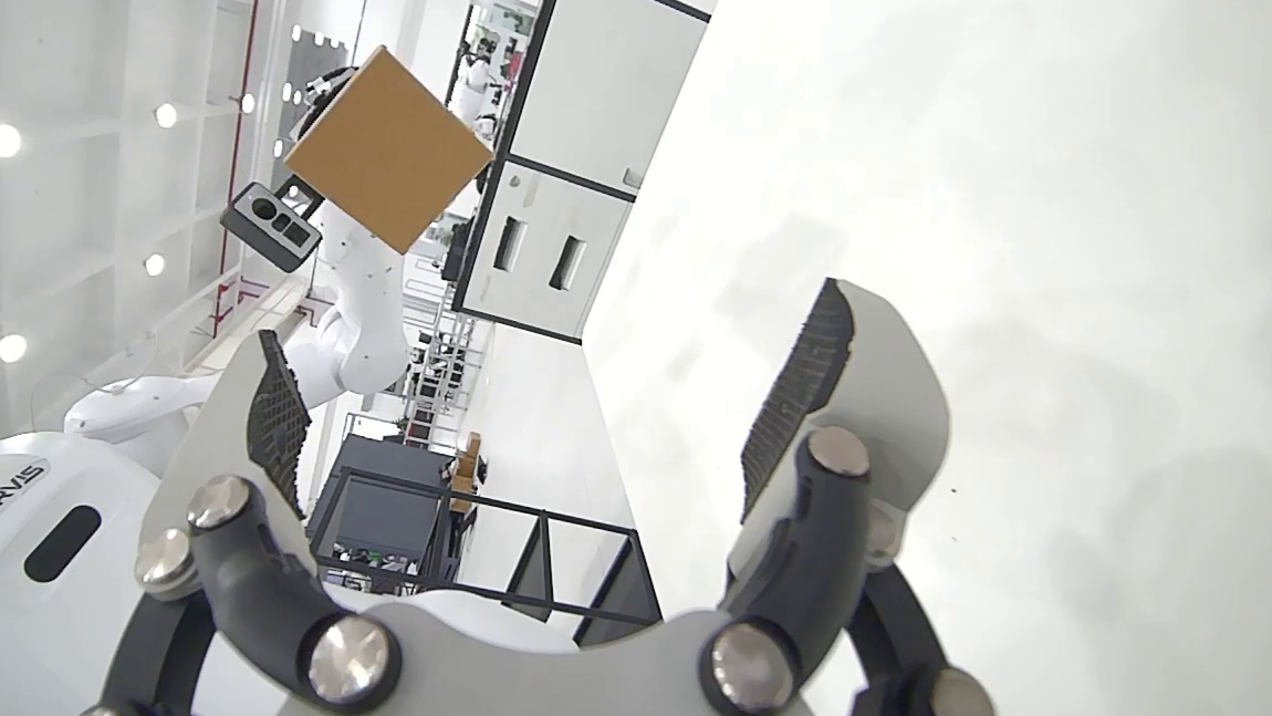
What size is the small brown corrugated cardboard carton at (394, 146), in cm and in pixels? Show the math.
Physical size ~ 8.0 cm
Edges: (340, 207), (437, 99)
Apparent size = sqrt((437 - 340)**2 + (207 - 99)**2) = 145 px
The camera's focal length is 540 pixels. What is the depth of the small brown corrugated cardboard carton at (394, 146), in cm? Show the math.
Depth = focal length * physical size / apparent size = 540 * 8.0 / 145 = 29.8 cm
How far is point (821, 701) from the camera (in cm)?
26.7
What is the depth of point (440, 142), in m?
0.299
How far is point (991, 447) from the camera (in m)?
0.224
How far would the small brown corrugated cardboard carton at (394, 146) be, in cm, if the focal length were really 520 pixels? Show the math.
Depth = focal length * physical size / apparent size = 520 * 8.0 / 145 = 28.7 cm
